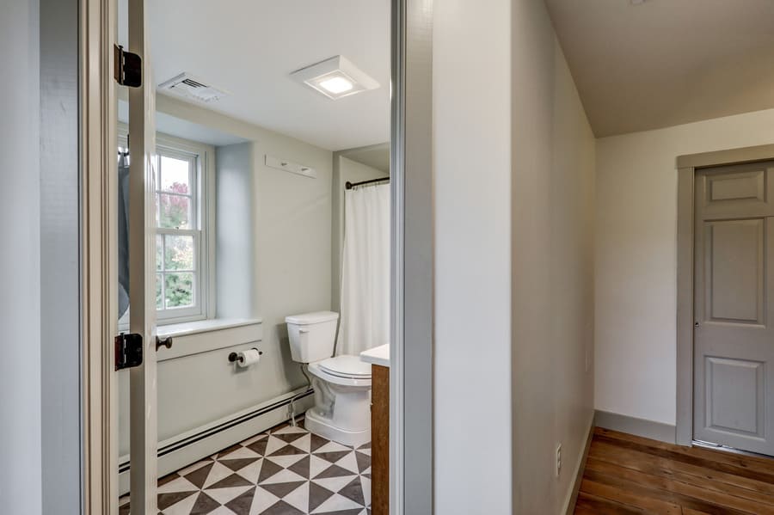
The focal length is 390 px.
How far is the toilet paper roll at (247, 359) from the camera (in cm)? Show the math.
Edges: (236, 360), (261, 355)
Real size ≈ 17.8 cm
Size in the image = √((261 - 236)² + (360 - 355)²) = 25 px
Distance = focal length · real size / size in the image = 390 · 17.8 / 25 = 277.7 cm
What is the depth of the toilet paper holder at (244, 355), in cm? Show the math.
Edges: (228, 361), (262, 353)
Real size ≈ 24.4 cm
Size in the image = √((262 - 228)² + (361 - 353)²) = 35 px
Distance = focal length · real size / size in the image = 390 · 24.4 / 35 = 271.9 cm
